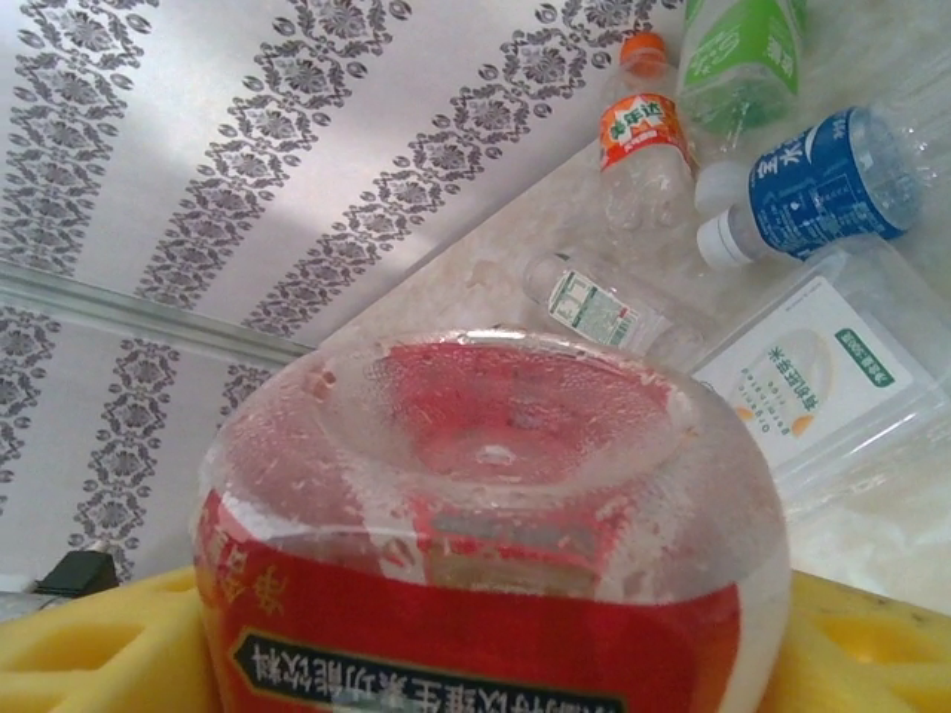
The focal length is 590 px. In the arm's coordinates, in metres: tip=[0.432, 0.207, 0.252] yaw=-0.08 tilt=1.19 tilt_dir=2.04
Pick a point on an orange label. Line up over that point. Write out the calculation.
Orange label: pixel (642, 119)
Going straight down, the gripper lands at: (917, 615)
Gap right in the image ≈ -0.057 m
Gap up in the image ≈ 0.278 m
Image right, in the arm's axes = (cos(yaw), sin(yaw)) = (cos(-0.08), sin(-0.08)) = (0.997, -0.080)
Image up, in the arm's axes = (-sin(yaw), cos(yaw)) = (0.080, 0.997)
Move = gap right × image right + gap up × image up = -0.057 × (0.997, -0.080) + 0.278 × (0.080, 0.997) = (-0.035, 0.282) m
New position = tip + move = (0.432, 0.207) + (-0.035, 0.282) = (0.397, 0.489) m
Length of the move = √((-0.035)² + 0.282²) = 0.284 m
Lined up to begin with (within 0.02 m)? 0.284 ≥ 0.02, so no
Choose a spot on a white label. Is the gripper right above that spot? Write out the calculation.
White label: pixel (810, 370)
Going straight down, the gripper lands at: (917, 615)
Gap right in the image ≈ -0.010 m
Gap up in the image ≈ 0.095 m
Image right, in the arm's axes = (cos(yaw), sin(yaw)) = (cos(-0.08), sin(-0.08)) = (0.997, -0.080)
Image up, in the arm's axes = (-sin(yaw), cos(yaw)) = (0.080, 0.997)
Move = gap right × image right + gap up × image up = -0.010 × (0.997, -0.080) + 0.095 × (0.080, 0.997) = (-0.002, 0.096) m
New position = tip + move = (0.432, 0.207) + (-0.002, 0.096) = (0.430, 0.303) m
Length of the move = √((-0.002)² + 0.096²) = 0.096 m
Lined up (within 0.02 m)? 0.096 ≥ 0.02, so no
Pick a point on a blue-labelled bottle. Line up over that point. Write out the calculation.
Blue-labelled bottle: pixel (856, 174)
Going straight down, the gripper lands at: (917, 615)
Gap right in the image ≈ 0.032 m (as if seen from straight overhead; perspective puts the point's pixel left of the landing spot)
Gap up in the image ≈ 0.165 m
Image right, in the arm's axes = (cos(yaw), sin(yaw)) = (cos(-0.08), sin(-0.08)) = (0.997, -0.080)
Image up, in the arm's axes = (-sin(yaw), cos(yaw)) = (0.080, 0.997)
Move = gap right × image right + gap up × image up = 0.032 × (0.997, -0.080) + 0.165 × (0.080, 0.997) = (0.045, 0.162) m
New position = tip + move = (0.432, 0.207) + (0.045, 0.162) = (0.477, 0.369) m
Length of the move = √(0.045² + 0.162²) = 0.168 m
Lined up to begin with (within 0.02 m)? 0.168 ≥ 0.02, so no
